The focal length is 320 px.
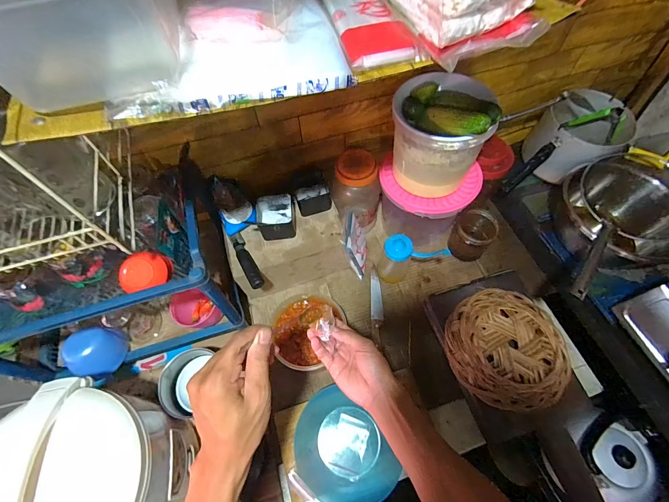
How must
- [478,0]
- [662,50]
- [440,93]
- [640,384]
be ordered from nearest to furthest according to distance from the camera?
1. [478,0]
2. [440,93]
3. [640,384]
4. [662,50]

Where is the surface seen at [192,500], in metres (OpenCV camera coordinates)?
(-0.128, 0.224, 0.290)

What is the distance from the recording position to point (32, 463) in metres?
0.399

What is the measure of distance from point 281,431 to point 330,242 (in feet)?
1.281

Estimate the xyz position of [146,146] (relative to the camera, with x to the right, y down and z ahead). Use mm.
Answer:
(-327, -182, 560)

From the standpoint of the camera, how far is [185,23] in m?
0.290

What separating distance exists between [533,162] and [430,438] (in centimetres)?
68.9

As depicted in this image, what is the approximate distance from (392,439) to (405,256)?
36.4cm

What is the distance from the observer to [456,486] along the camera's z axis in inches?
14.81

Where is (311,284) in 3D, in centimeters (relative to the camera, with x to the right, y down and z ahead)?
(-5.5, 8.0, 78.8)

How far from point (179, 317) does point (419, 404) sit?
51.4 cm

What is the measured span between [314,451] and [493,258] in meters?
0.595

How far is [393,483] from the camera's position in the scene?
1.927 ft

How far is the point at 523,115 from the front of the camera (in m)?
0.855

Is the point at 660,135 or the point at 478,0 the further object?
the point at 660,135

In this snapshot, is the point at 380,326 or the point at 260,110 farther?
the point at 380,326

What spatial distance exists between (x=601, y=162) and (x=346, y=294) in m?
0.692

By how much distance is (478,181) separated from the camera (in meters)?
0.682

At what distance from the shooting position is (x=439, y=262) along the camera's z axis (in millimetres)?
820

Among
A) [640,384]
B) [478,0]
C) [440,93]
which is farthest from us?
[640,384]

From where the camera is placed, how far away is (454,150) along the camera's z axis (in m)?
0.532

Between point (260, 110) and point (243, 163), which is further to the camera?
point (243, 163)

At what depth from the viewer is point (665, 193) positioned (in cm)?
72.9
